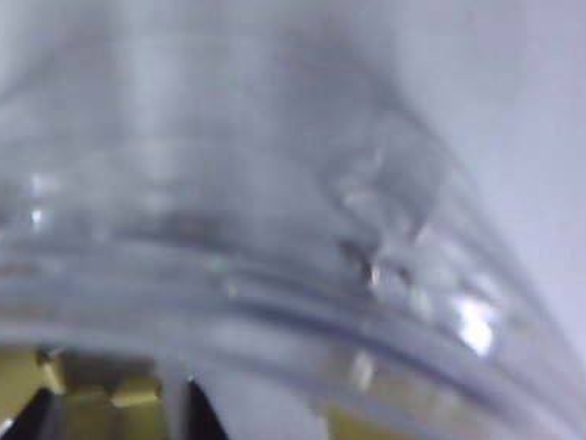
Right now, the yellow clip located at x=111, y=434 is 0.021m from the gripper tips.
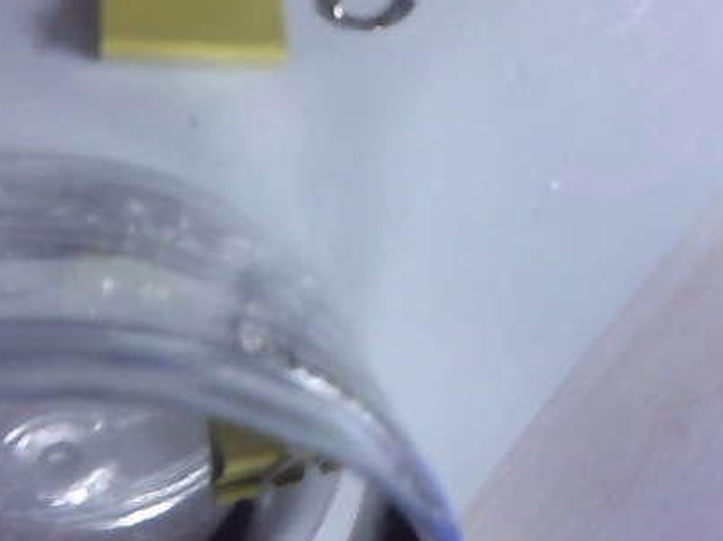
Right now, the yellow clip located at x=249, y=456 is 0.044m from the gripper tips.
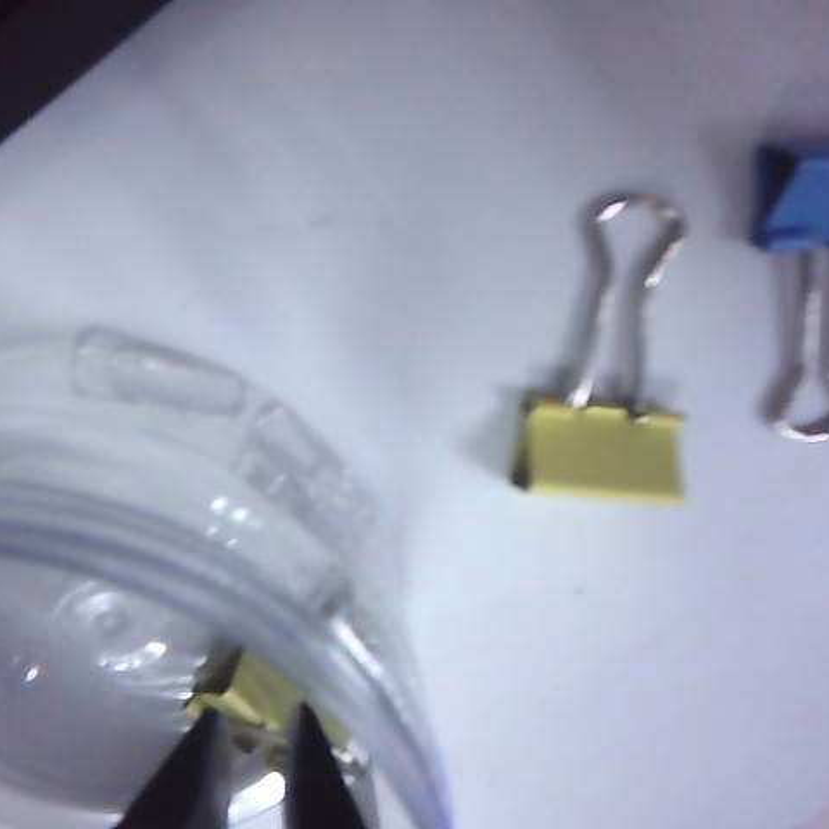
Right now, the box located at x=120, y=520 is 0.050m from the gripper tips.
